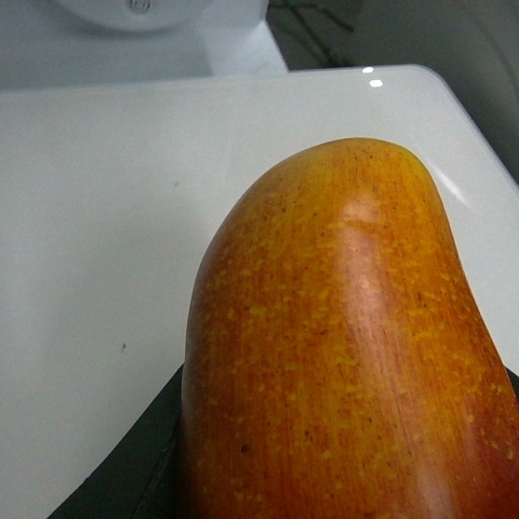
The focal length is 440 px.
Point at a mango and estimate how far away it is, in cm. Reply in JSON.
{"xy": [350, 346], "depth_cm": 6.0}
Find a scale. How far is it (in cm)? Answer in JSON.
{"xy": [60, 238], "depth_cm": 16.8}
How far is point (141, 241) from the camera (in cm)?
17.4
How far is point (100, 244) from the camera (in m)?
0.170
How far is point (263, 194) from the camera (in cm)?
7.6
